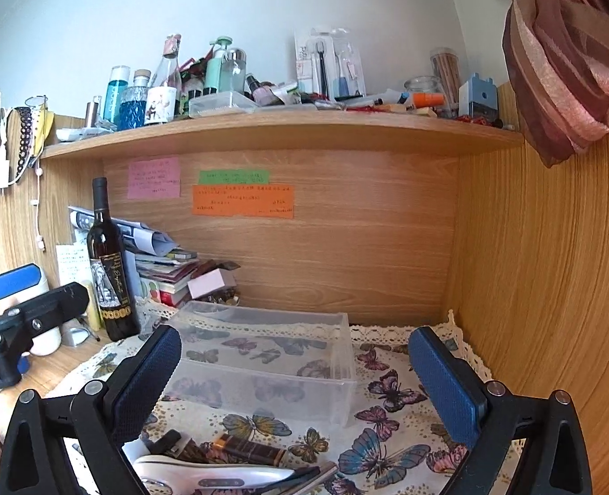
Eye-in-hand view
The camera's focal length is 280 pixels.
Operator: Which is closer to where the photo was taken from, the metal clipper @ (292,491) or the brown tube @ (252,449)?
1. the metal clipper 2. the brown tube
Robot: 1
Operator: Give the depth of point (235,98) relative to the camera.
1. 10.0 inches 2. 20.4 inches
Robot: 1
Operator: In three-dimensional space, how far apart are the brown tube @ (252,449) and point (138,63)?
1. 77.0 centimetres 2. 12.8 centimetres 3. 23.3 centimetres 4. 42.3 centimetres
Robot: 1
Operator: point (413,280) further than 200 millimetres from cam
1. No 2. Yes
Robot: 2
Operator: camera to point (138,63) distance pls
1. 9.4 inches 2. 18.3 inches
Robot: 2
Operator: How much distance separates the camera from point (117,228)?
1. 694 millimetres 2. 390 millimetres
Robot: 2
